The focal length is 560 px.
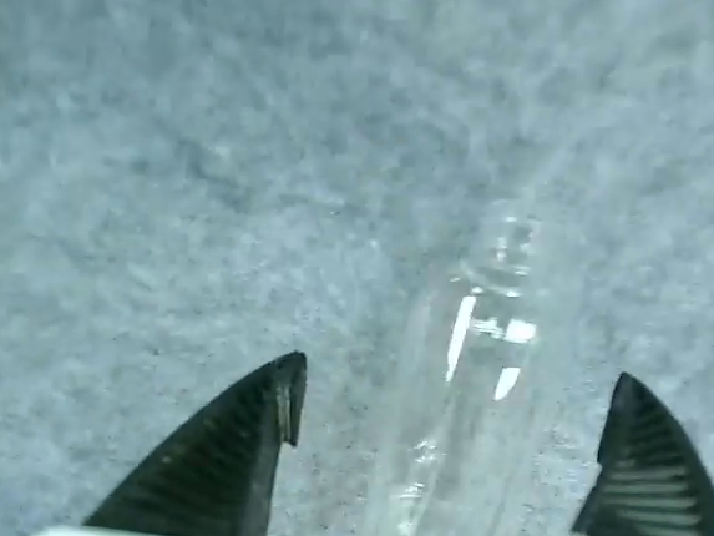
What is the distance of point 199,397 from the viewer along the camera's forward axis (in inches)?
7.02

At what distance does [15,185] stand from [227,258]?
5.9cm

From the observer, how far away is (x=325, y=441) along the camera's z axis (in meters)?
0.18

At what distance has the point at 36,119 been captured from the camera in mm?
144

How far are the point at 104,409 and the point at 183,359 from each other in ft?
0.11

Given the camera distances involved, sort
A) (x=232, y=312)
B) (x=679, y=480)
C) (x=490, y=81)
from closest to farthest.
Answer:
(x=679, y=480) → (x=490, y=81) → (x=232, y=312)

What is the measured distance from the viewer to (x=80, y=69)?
5.47 inches

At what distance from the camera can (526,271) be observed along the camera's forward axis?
0.512 ft

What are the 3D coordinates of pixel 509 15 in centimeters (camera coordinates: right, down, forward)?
(3.5, -5.8, 13.0)

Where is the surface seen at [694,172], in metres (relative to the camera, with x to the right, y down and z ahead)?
(0.086, -0.024, 0.143)

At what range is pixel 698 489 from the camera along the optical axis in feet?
0.26

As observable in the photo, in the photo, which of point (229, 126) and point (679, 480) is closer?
point (679, 480)

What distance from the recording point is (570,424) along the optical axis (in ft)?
0.58

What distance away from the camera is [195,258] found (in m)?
0.16

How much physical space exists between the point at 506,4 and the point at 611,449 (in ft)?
0.32

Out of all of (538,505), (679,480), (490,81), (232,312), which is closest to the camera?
(679,480)

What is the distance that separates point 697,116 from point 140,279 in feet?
0.50

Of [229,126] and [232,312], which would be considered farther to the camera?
[232,312]

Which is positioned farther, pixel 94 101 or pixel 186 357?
pixel 186 357

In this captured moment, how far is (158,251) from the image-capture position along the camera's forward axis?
158 millimetres

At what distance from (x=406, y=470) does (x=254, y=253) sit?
0.09 meters

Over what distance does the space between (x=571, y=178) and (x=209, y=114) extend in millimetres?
94

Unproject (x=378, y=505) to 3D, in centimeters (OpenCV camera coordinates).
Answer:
(0.7, 8.2, 19.4)
